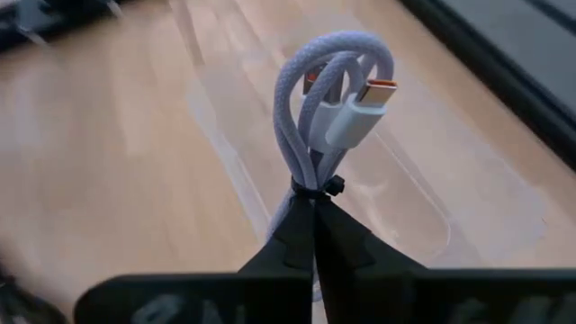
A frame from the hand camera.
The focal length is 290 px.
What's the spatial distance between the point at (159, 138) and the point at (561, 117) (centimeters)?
34.0 centimeters
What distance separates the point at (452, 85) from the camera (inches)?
10.1 inches
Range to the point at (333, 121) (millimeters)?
92 millimeters
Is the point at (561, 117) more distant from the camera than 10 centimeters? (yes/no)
yes
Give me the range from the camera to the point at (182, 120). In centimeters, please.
28.4 centimeters
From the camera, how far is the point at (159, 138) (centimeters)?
27.8 centimeters
